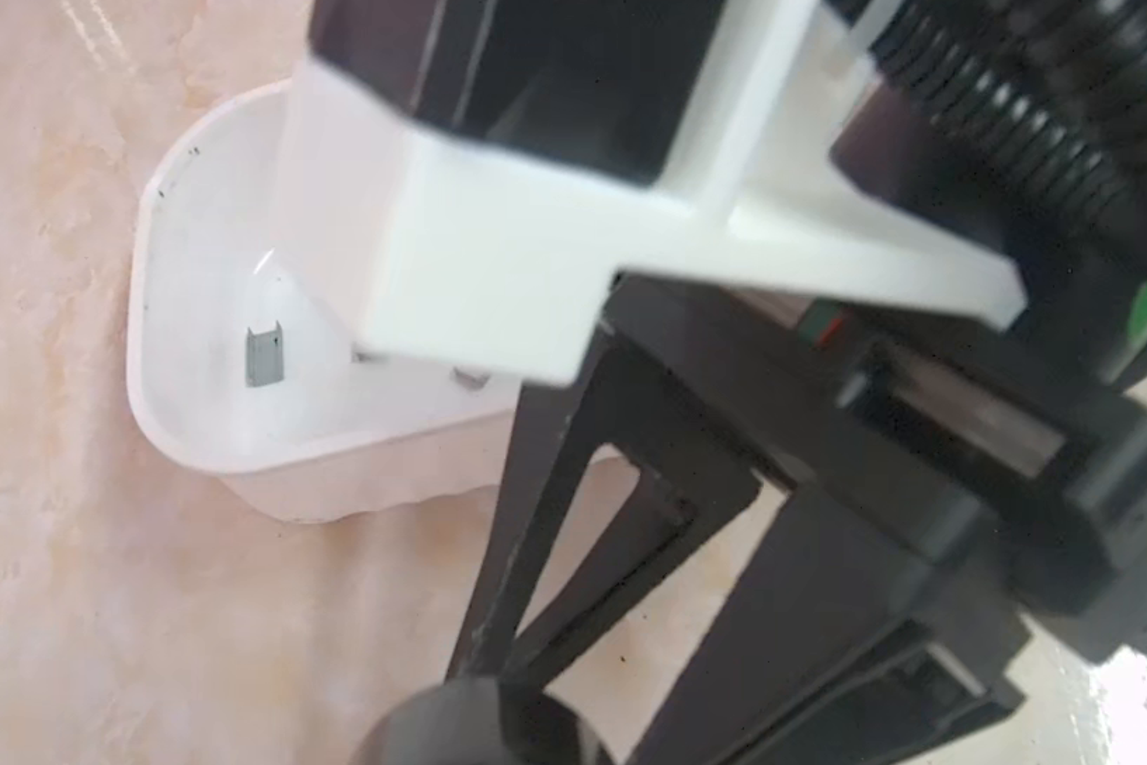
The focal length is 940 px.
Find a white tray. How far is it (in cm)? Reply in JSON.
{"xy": [325, 462], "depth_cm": 29.6}
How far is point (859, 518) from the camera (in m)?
0.120
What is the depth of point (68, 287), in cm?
44.1
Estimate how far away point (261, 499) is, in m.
0.325
